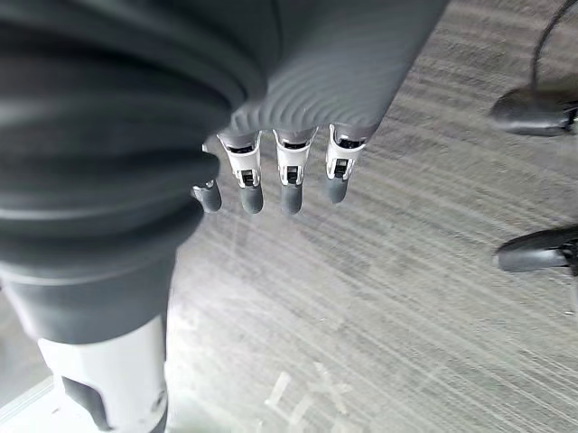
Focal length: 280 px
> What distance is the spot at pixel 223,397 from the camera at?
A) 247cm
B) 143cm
B)
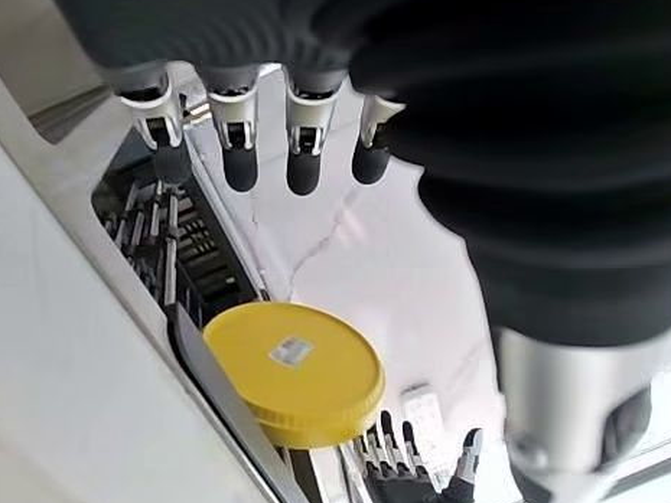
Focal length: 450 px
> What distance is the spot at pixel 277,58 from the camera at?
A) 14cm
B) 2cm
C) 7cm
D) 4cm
C)
